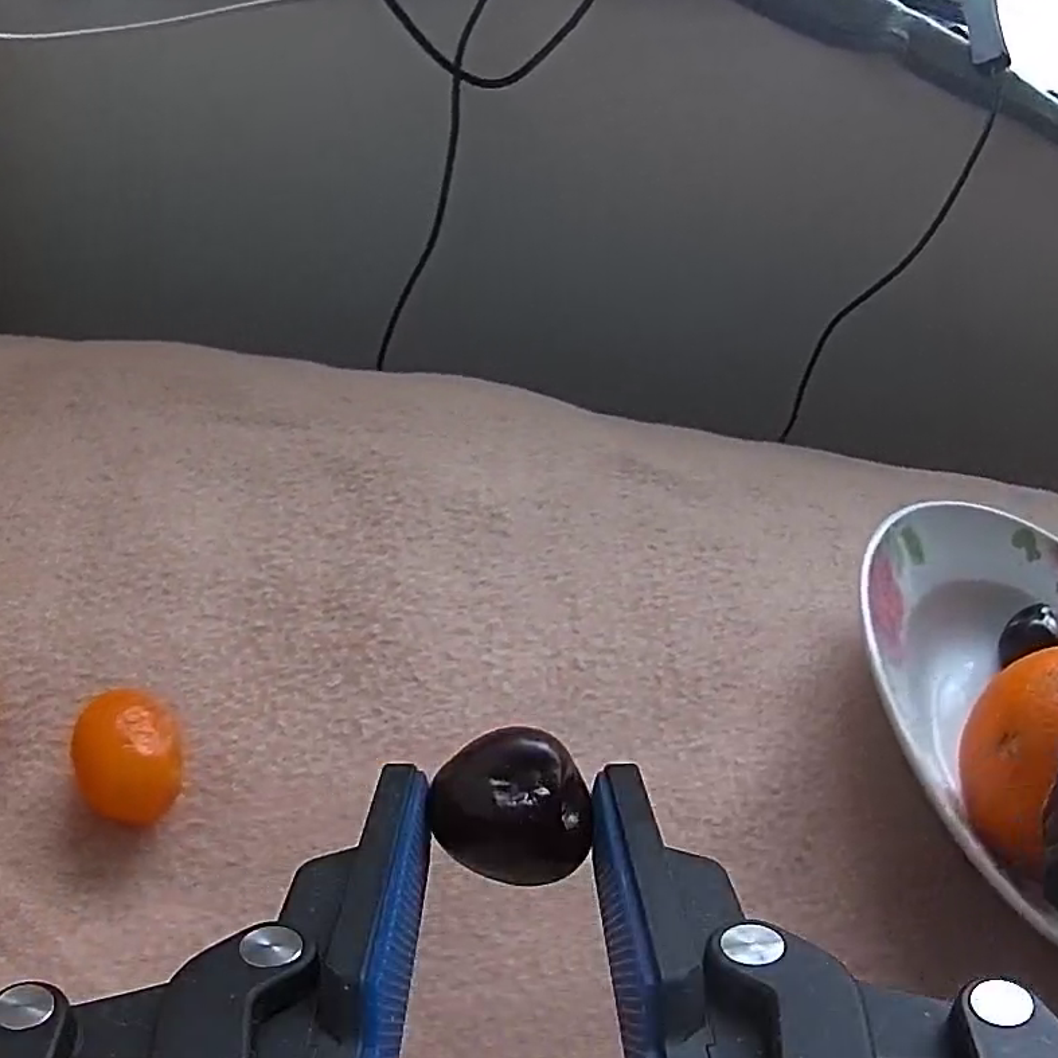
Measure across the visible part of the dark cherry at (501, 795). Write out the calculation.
Real size ≈ 2.4 cm
Endpoints: (473, 739), (546, 883)
Apparent size = √((546 - 473)² + (883 - 739)²) = 161 px
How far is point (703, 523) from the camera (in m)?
0.270
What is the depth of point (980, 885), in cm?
19.0
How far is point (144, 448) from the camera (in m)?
0.226
